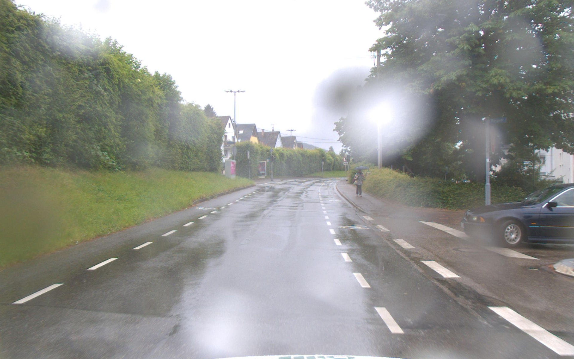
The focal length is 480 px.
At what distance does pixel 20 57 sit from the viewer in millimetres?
13501

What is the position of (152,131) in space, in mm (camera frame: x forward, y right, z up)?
(23558, -6775, 2086)

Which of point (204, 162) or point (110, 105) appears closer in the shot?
point (110, 105)

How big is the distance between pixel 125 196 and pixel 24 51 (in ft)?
17.2

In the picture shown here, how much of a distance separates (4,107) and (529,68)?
16097 millimetres

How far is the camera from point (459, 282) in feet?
23.2

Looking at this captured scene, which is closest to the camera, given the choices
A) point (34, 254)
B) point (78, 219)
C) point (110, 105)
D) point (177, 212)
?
point (34, 254)

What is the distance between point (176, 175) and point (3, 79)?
621 inches

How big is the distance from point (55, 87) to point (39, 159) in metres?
2.23

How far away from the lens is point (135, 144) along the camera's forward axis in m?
22.4

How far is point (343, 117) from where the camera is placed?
257ft

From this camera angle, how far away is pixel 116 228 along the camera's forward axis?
40.8ft

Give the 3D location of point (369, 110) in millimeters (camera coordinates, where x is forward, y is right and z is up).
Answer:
(48663, 7874, 6321)

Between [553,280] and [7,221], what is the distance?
10111mm

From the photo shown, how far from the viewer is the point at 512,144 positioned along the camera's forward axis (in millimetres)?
18365

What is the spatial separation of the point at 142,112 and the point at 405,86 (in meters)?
12.8

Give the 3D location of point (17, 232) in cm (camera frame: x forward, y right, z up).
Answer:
(931, -528, -104)

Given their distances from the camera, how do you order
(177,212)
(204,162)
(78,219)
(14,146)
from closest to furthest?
1. (78,219)
2. (14,146)
3. (177,212)
4. (204,162)

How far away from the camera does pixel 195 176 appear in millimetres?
31093

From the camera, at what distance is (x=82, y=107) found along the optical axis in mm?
17886

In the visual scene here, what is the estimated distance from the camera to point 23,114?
44.5 ft

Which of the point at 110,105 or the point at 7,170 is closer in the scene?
the point at 7,170
